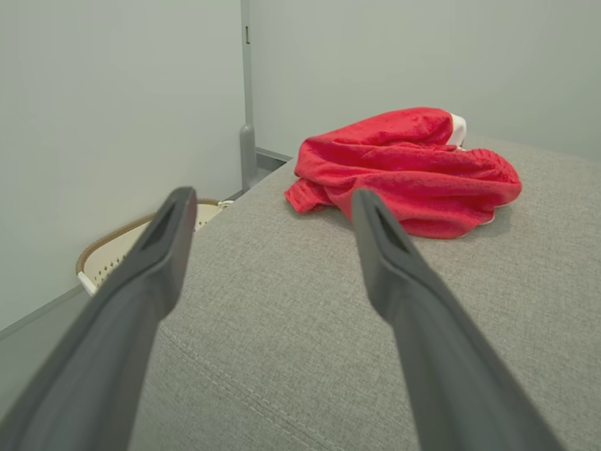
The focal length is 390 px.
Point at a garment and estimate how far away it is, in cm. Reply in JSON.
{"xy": [404, 170], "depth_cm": 33.7}
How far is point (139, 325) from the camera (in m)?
0.070
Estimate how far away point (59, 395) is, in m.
0.054
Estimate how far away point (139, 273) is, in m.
0.075
